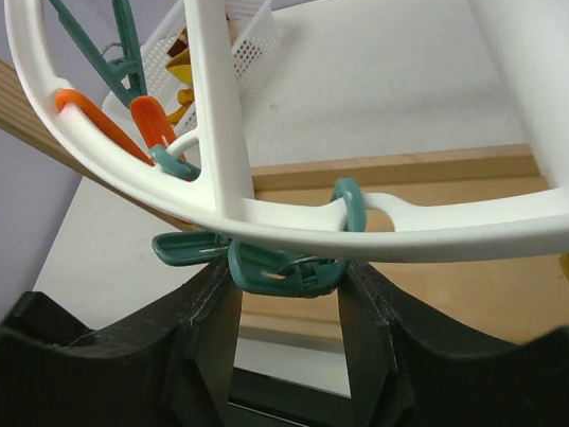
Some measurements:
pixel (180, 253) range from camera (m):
0.141
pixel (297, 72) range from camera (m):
0.757
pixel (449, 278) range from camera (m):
0.484
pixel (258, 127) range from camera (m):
0.746
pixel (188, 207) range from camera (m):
0.113
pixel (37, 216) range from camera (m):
0.895
